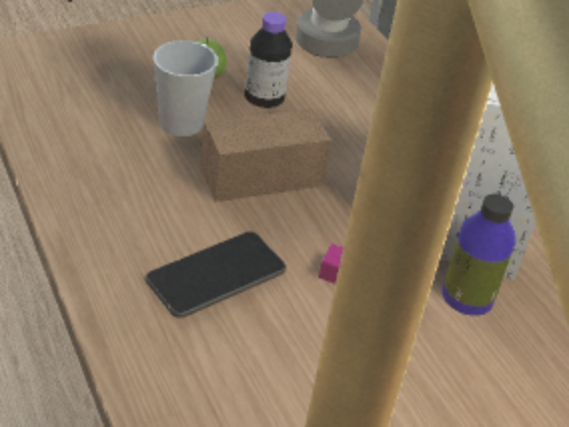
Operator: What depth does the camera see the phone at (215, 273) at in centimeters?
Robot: Around 112.3 cm.
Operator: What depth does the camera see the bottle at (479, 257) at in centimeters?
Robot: Around 108.3 cm.
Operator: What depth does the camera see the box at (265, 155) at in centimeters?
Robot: Around 119.8 cm.
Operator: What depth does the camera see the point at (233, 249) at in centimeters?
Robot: Around 115.4 cm.
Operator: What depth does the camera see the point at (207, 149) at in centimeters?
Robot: Around 121.9 cm.
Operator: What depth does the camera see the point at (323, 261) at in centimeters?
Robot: Around 113.1 cm.
